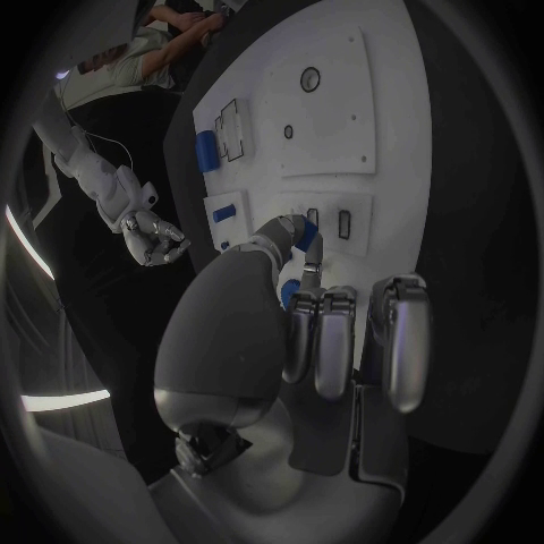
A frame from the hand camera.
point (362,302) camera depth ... 168 mm
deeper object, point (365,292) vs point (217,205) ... Point (217,205)
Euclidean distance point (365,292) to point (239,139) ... 225 mm
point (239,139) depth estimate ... 177 mm
